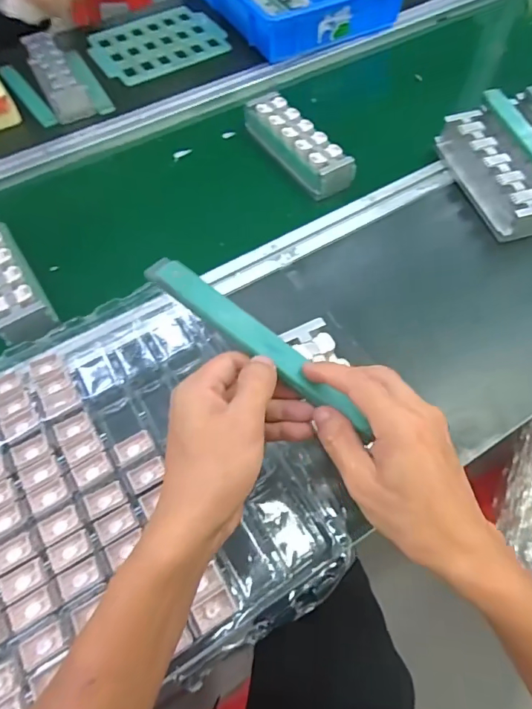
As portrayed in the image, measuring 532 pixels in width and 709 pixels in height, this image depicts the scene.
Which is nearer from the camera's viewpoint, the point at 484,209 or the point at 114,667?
the point at 114,667

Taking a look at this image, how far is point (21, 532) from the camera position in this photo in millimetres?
405

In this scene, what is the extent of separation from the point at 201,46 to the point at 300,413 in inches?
30.54

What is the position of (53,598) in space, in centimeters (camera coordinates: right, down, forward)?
(-17.7, 20.3, 38.1)

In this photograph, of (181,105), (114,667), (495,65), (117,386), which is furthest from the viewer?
(495,65)

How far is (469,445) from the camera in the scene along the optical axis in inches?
17.84

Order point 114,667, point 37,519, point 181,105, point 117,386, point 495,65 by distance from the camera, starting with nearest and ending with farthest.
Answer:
point 114,667, point 37,519, point 117,386, point 181,105, point 495,65

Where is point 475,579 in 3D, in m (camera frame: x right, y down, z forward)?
(0.118, 0.127, 0.260)

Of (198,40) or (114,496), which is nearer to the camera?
(114,496)

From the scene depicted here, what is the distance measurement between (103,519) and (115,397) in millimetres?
123

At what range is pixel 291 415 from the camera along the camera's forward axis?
32.6cm

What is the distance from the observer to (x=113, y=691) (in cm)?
24.3

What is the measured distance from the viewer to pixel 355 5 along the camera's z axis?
0.758 m

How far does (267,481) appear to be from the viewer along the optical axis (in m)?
0.431

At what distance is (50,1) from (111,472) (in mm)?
678

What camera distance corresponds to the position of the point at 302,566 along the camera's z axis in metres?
0.390

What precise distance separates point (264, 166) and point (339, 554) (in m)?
0.615

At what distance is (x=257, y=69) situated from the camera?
2.589 ft

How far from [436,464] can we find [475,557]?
5.5 cm

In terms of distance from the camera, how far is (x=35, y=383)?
0.473 meters

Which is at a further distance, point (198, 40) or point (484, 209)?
point (198, 40)

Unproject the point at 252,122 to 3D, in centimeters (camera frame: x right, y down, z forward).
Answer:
(-2.0, -35.0, 69.2)

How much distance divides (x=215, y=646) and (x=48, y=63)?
844 millimetres
